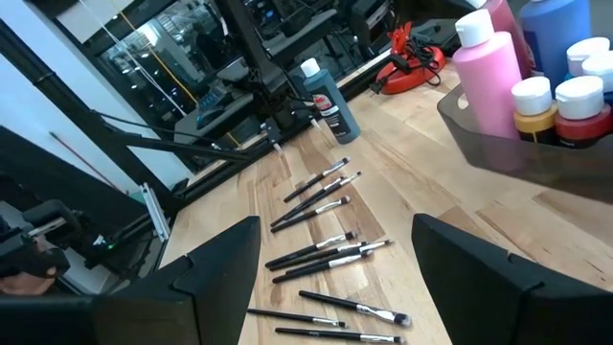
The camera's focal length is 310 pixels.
**I want to know how far point (275,38) is from the camera. Tell me briefly.**
That's 124.2 cm.

**Depth order question: does point (582,200) come after point (323,270) going away from the camera?**
No

**If I'm looking through this camera, how far away is the bin at (498,144)? Tell me briefly.**
That's 30.9 cm.

**Say whether point (586,67) is located less than 10 cm from the camera that shot this.**
No

**Could you work out the distance between point (586,67) and the bin at (498,144)? Tell me briefly.**
I get 9.1 cm.

**How far back from the lens is point (124,30)? Tell me briefly.**
About 321.2 cm.

